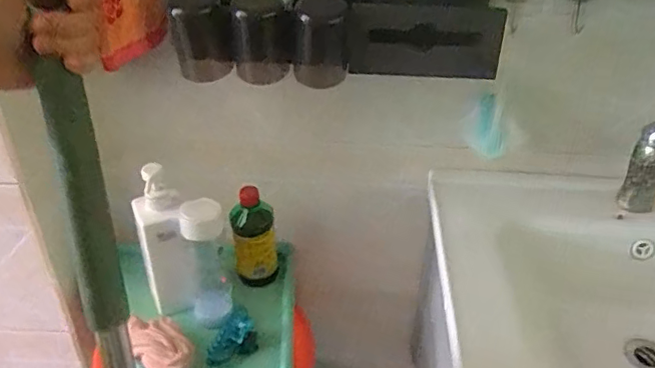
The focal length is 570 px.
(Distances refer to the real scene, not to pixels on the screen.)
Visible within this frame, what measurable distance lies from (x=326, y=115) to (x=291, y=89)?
0.068 m

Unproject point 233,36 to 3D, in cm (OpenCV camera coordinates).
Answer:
(-11.5, -18.2, 70.2)

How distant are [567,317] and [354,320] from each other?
43.8 centimetres

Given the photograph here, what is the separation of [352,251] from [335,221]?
82 millimetres

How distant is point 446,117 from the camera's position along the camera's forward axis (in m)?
0.845

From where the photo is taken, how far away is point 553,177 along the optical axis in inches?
35.14

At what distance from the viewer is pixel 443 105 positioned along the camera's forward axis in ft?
2.729

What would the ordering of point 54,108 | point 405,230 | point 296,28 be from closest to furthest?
point 54,108 → point 296,28 → point 405,230

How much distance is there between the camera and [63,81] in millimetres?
412

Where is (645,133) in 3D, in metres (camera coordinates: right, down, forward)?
(0.429, -0.068, 0.768)

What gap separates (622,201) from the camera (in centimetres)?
82.3

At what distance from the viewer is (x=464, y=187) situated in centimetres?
88.2

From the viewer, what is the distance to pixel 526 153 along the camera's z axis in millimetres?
875

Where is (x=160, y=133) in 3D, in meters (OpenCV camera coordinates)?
(-0.298, -0.090, 1.015)

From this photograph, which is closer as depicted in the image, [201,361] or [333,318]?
[201,361]

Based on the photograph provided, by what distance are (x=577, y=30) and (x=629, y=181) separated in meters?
0.224

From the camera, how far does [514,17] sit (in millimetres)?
773

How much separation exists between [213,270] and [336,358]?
0.474 metres

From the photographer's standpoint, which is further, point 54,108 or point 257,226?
point 257,226

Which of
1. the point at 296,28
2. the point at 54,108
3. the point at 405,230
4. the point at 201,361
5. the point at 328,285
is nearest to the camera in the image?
the point at 54,108

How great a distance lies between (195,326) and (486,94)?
21.98 inches

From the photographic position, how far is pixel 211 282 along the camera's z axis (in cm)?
84.7

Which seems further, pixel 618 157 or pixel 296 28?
pixel 618 157
